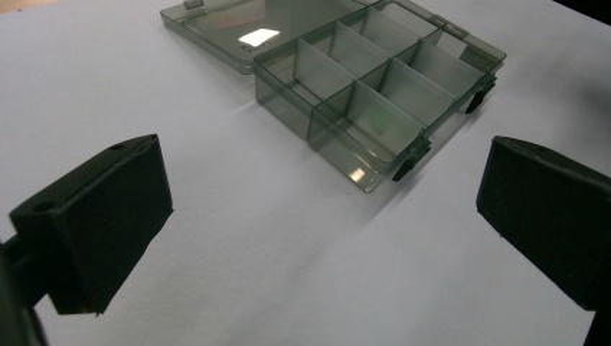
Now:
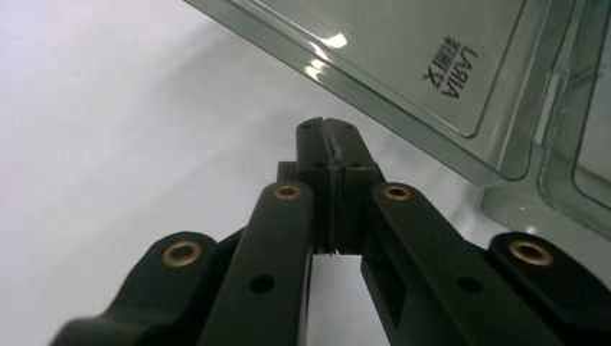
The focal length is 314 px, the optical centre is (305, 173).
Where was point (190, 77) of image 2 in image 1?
[171, 69]
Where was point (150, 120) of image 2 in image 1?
[149, 84]
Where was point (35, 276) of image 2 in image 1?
[89, 134]
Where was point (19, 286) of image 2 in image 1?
[82, 136]
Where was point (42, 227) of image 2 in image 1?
[94, 118]
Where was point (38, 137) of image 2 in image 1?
[96, 87]
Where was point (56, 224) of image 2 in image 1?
[100, 117]
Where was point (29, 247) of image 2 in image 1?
[87, 124]
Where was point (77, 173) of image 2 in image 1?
[112, 101]
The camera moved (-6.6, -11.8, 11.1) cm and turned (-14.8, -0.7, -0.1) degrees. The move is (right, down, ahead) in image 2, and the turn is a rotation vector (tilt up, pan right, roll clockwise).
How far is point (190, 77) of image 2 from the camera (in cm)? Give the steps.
Same point in image 1: (171, 69)
Lens distortion: small
Without the rotation = (171, 69) rotated by (14.8, 0.7, 0.1) degrees = (158, -31)
Parallax in y = -31 - 77 = -108 px
Pixels from centre = -31 - 173 = -204 px
Depth = (focal length · move down - pixels from centre · move ahead) / parallax = (314 · (-11.8) - (-204) · 11.1) / (-108) = (-3705.2 - (-2264.4)) / (-108) = -1440.8 / (-108) = 13.3 cm
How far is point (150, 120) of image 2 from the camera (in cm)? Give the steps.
Same point in image 1: (149, 84)
Lens distortion: small
Without the rotation = (149, 84) rotated by (14.8, 0.7, 0.1) degrees = (136, -12)
Parallax in y = -12 - 120 = -132 px
Pixels from centre = -12 - 173 = -185 px
Depth = (focal length · move down - pixels from centre · move ahead) / parallax = (314 · (-11.8) - (-185) · 11.1) / (-132) = (-3705.2 - (-2053.5)) / (-132) = -1651.7 / (-132) = 12.5 cm
